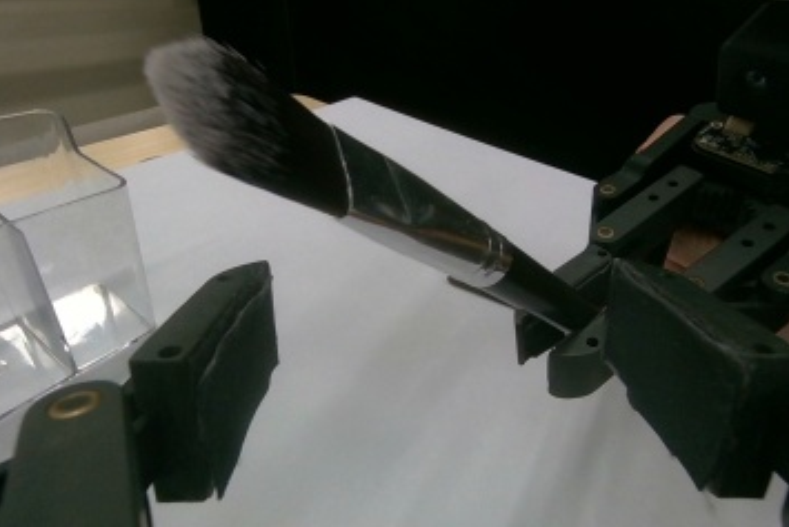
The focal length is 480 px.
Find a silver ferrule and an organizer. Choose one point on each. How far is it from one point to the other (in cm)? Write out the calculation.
Silver ferrule: pixel (401, 212), depth ≈ 6.8 cm
Organizer: pixel (38, 299), depth ≈ 18.9 cm
Offset in the image plane ≈ 14.4 cm
Depth offset = 18.9 − 6.8 = 12.1 cm
Total distance = √(offset in the image plane² + depth offset²) = √(14.4² + 12.1²) = 18.8 cm
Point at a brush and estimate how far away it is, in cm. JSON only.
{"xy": [250, 132], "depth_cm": 4.8}
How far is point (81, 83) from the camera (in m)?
1.350
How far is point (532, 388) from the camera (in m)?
0.250
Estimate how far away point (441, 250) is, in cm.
7.8
